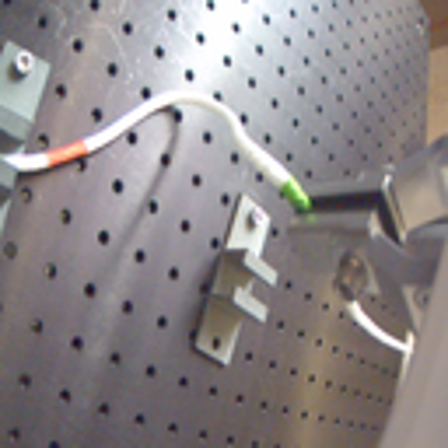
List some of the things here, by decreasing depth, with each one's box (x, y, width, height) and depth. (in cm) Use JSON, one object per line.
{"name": "metal bracket", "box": [196, 196, 80, 168], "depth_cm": 23.6}
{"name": "metal bracket", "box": [0, 42, 49, 192], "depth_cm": 17.6}

